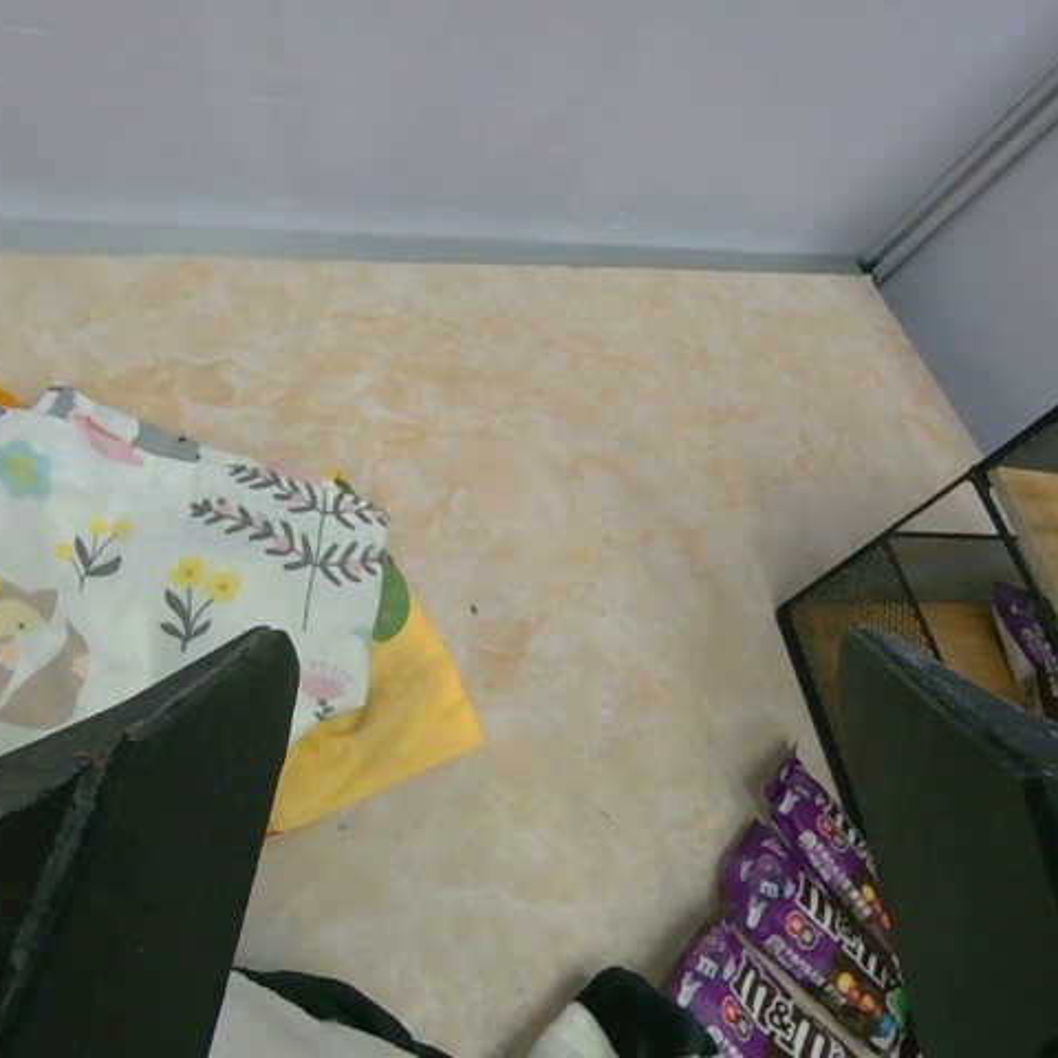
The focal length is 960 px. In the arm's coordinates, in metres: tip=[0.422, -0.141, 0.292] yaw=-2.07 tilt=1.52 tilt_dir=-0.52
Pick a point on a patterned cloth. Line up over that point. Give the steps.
Patterned cloth: at (20, 556)
Spot straight below the gripper: (214, 981)
Error right in the image ≈ -0.106 m
Error up in the image ≈ 0.127 m
Image right, in the arm's axes = (cos(yaw), sin(yaw)) = (cos(-2.07), sin(-2.07)) = (-0.479, -0.878)
Image up, in the arm's axes = (-sin(yaw), cos(yaw)) = (0.878, -0.479)
Move = error right × image right + error up × image up = -0.106 × (-0.479, -0.878) + 0.127 × (0.878, -0.479) = (0.162, 0.032) m
New position = tip + move = (0.422, -0.141) + (0.162, 0.032) = (0.584, -0.109) m
Distance to move = √(0.162² + 0.032²) = 0.165 m
Lined up to begin with (within 0.02 m)? 0.165 ≥ 0.02, so no
